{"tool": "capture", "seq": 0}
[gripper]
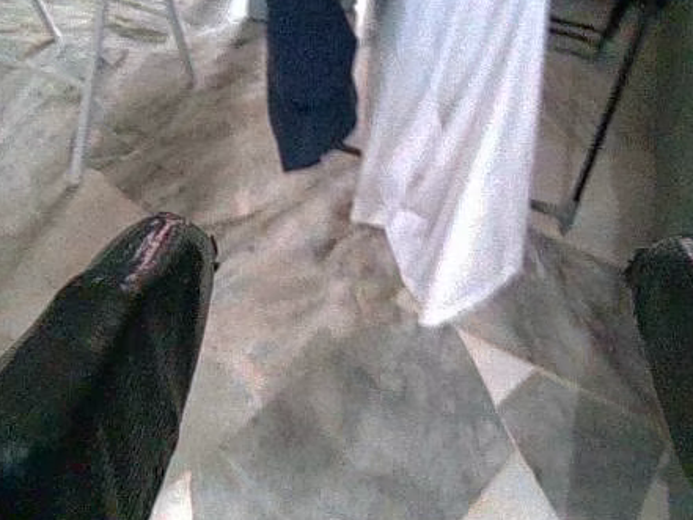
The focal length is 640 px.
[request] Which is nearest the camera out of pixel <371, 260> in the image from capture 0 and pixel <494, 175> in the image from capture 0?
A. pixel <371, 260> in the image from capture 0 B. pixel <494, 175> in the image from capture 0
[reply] B
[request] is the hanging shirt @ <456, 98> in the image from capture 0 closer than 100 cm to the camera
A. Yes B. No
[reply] A
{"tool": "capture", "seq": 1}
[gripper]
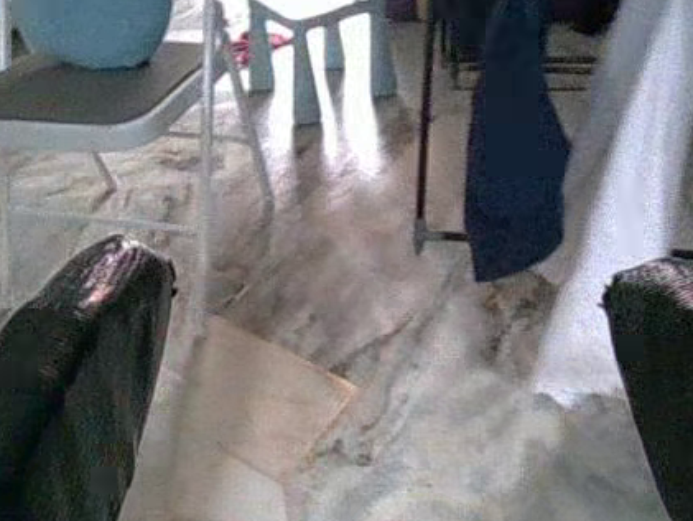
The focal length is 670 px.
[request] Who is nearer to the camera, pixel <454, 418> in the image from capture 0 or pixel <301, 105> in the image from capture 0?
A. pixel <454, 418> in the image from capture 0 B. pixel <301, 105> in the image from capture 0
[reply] B
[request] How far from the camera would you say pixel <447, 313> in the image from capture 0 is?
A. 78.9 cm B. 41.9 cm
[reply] A
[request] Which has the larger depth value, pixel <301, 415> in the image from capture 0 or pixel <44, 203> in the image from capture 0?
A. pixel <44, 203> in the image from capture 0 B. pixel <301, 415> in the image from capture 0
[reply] A
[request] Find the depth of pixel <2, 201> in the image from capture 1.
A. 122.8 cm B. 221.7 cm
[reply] A
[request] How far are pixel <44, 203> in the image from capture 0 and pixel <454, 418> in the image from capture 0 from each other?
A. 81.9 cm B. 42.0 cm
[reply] A
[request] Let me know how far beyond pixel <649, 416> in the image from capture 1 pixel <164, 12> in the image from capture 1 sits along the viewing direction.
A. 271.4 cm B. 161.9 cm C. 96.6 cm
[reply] C
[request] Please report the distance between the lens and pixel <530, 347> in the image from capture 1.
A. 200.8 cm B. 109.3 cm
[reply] B
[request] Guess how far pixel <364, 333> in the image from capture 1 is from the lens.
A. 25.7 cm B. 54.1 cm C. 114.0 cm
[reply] C
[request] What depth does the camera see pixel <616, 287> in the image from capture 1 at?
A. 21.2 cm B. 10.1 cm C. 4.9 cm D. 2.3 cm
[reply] B
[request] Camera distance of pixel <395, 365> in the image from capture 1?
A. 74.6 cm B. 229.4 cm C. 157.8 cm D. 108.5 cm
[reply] D
